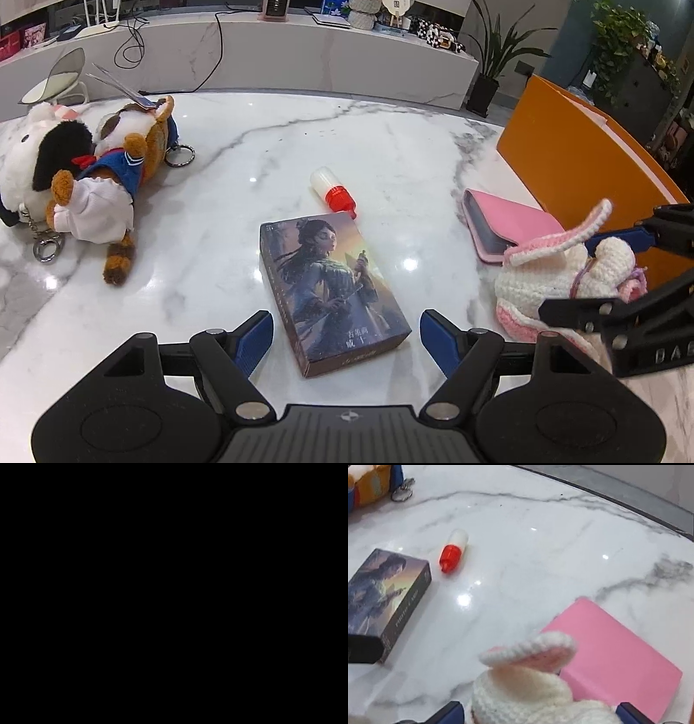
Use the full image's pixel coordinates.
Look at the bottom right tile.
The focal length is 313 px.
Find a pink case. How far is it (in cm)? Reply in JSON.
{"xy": [611, 658], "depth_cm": 21.7}
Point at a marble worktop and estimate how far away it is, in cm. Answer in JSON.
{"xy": [567, 530], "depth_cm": 32.5}
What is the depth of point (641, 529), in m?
0.350
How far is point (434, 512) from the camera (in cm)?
31.1
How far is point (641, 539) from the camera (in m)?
0.339
